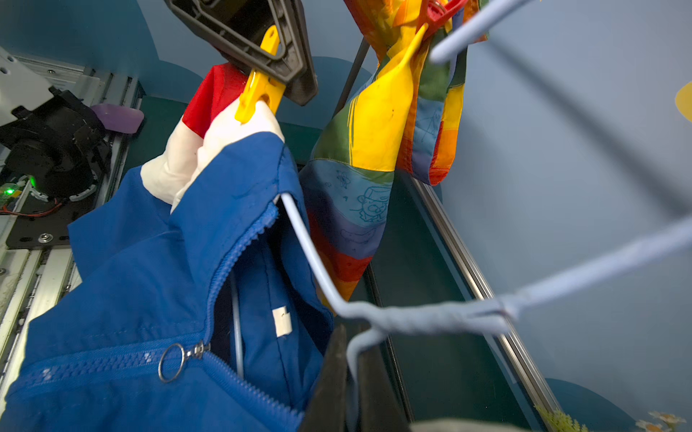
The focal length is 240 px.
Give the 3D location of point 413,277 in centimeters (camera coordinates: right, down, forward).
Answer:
(17.1, 17.1, 61.3)

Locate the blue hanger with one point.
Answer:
(309, 250)

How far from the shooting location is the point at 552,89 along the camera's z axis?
0.498 meters

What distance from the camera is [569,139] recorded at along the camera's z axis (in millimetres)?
473

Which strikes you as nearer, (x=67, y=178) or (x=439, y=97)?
(x=439, y=97)

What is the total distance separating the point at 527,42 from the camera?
21.20 inches

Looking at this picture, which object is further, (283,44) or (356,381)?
(283,44)

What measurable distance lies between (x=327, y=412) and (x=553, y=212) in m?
0.611

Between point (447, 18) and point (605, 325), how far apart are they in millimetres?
562

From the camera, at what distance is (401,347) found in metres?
0.489

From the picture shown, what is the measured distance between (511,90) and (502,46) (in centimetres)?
11.0

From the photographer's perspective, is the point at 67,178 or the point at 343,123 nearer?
the point at 343,123

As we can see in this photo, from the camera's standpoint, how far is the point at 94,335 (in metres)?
0.149

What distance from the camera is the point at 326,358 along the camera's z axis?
0.250 ft

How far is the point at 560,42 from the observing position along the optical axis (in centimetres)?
48.6

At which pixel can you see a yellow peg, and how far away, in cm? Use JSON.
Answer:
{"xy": [259, 89], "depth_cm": 16.4}

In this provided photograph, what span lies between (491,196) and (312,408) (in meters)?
0.660

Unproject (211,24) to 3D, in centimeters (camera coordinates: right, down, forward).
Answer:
(-8.2, -10.3, 14.8)

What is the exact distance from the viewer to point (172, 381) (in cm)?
14.7
